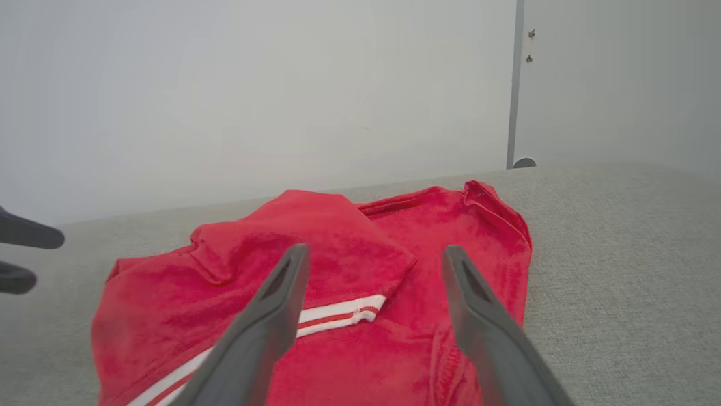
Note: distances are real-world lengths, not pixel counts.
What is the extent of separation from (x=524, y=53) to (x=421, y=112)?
0.19 m

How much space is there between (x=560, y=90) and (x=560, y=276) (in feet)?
1.57

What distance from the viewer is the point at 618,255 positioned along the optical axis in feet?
0.78

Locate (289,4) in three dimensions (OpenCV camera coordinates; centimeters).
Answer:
(-10.3, -28.9, 50.8)

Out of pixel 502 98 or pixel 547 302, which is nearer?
pixel 547 302

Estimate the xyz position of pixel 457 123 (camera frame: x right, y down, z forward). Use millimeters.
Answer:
(165, -136, 577)

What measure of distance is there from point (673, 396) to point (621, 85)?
56.5cm

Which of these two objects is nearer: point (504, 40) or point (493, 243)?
point (493, 243)

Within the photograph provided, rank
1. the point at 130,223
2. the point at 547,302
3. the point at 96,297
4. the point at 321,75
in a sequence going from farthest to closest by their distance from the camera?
the point at 321,75 > the point at 130,223 > the point at 96,297 > the point at 547,302

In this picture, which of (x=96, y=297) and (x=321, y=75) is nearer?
(x=96, y=297)

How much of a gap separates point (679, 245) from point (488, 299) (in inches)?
10.12

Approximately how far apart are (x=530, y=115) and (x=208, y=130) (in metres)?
0.57

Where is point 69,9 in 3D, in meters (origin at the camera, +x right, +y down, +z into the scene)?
(-0.441, -0.292, 0.520)

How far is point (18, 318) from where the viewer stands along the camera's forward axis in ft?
0.93

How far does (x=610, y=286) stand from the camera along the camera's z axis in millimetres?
213

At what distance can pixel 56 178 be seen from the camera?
2.183ft

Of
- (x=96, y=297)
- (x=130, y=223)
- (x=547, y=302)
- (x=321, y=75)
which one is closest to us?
(x=547, y=302)

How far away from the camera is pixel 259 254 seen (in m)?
0.23

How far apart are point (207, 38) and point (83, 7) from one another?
0.617ft

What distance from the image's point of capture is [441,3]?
498 millimetres

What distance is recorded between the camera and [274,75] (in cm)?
55.5

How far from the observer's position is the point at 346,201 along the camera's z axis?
253 mm

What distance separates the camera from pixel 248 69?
55.3 cm
